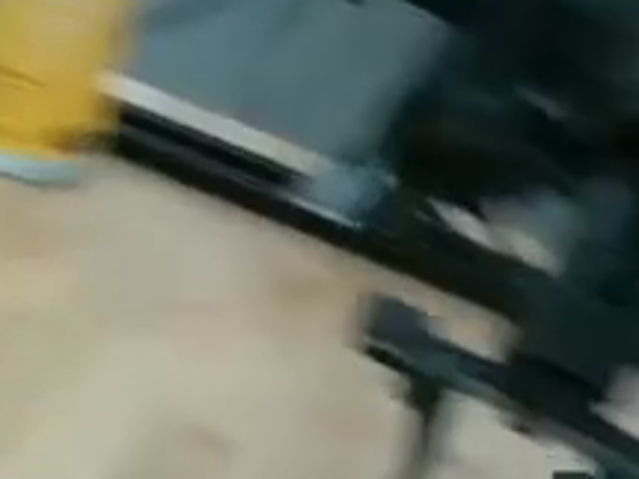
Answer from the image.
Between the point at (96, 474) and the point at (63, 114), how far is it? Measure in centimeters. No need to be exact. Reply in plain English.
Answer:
The 3D distance between the point at (63, 114) and the point at (96, 474) comes to 32 cm.
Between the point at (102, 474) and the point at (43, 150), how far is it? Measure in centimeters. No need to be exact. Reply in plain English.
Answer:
The 3D distance between the point at (43, 150) and the point at (102, 474) comes to 31 cm.
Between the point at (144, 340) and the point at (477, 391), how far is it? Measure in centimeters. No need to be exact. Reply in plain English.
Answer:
The 3D distance between the point at (477, 391) and the point at (144, 340) comes to 22 cm.
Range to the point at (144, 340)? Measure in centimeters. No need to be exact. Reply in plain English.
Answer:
The range from the camera to the point at (144, 340) is 57 cm.
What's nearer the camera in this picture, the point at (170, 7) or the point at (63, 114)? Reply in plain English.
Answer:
Comparing the point at (170, 7) with the point at (63, 114), the nearer to the camera is the point at (63, 114).
